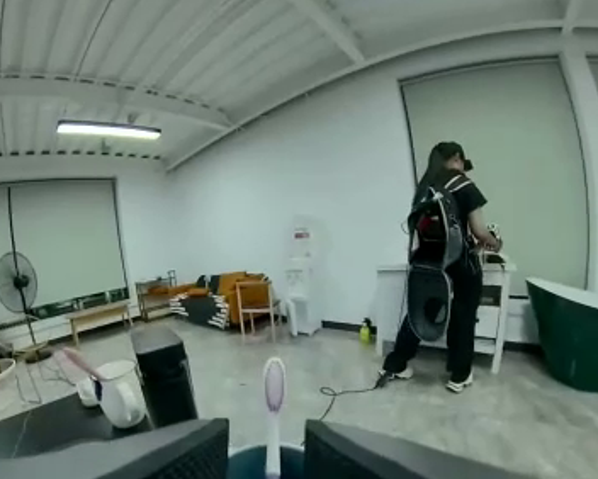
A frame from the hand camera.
### Please tell me the depth of the point at column 152, row 165 as seen from the camera. Give it in meters. Answer in a sentence.
Seen from the camera, the point at column 152, row 165 lies at a depth of 4.32m.

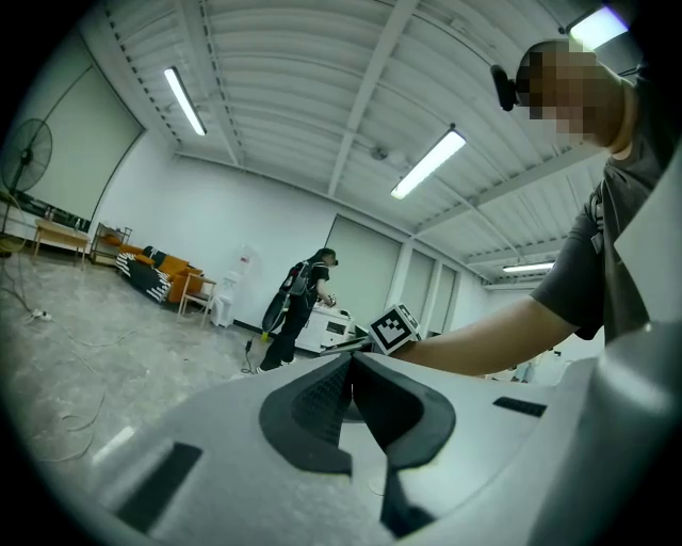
### Please tell me the depth of the point at column 450, row 185 as seen from the camera. Give it in meters. Answer in a sentence.
Seen from the camera, the point at column 450, row 185 lies at a depth of 1.85m.

